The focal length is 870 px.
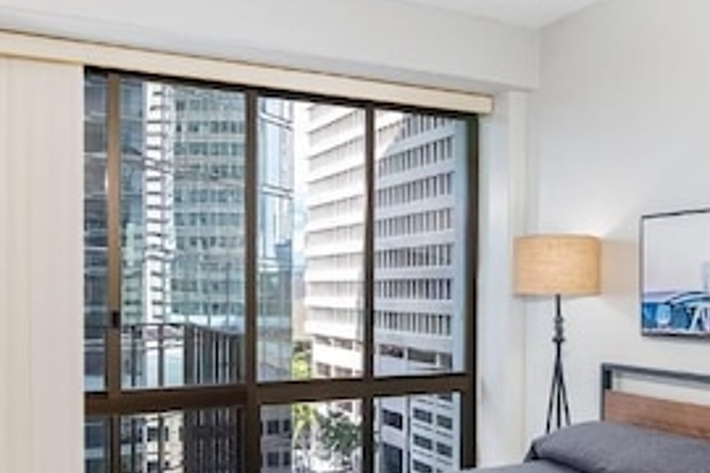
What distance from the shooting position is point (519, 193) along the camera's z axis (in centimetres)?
435

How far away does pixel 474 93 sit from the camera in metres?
4.45

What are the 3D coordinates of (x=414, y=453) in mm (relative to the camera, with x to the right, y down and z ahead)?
(317, 1143, 4509)

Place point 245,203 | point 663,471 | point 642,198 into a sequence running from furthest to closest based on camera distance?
point 245,203
point 642,198
point 663,471

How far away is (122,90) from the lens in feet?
13.0

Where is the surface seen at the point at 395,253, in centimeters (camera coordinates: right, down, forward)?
(22, 9, 449)

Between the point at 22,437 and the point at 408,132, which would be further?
the point at 408,132

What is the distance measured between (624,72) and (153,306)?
7.48ft

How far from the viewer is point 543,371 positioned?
4.18m

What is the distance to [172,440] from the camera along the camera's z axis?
13.2 ft

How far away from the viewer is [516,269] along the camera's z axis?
3858 mm

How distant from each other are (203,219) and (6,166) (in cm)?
80

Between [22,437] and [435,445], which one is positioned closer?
[22,437]

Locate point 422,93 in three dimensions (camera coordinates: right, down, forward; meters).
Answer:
(0.35, -0.70, 4.34)

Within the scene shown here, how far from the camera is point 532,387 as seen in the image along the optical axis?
4.25 metres

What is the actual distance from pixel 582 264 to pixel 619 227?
0.79ft

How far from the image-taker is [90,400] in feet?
12.5

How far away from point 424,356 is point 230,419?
105cm

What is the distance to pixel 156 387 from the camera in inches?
156

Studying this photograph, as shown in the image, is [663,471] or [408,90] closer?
[663,471]

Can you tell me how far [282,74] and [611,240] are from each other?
5.41 ft

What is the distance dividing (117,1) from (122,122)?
56 cm

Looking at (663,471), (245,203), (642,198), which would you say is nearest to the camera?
(663,471)
